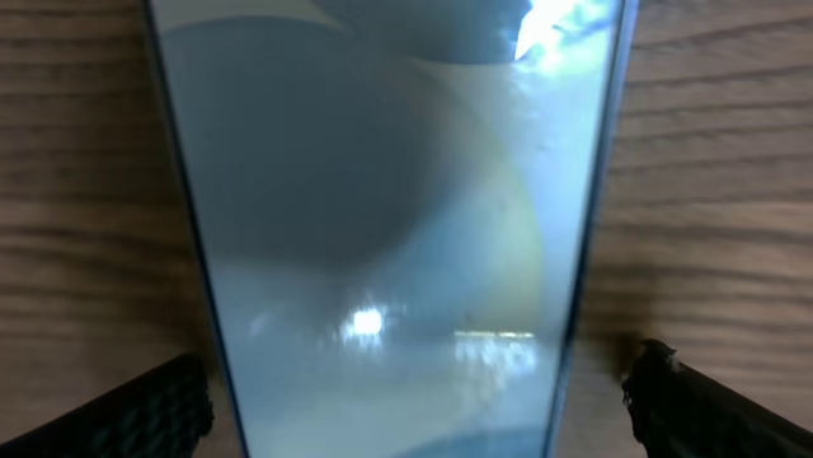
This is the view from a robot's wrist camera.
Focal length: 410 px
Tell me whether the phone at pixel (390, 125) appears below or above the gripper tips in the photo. Above.
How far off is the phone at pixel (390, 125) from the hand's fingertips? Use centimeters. Approximately 5.7 centimeters.
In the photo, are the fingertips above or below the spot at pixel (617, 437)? Above.
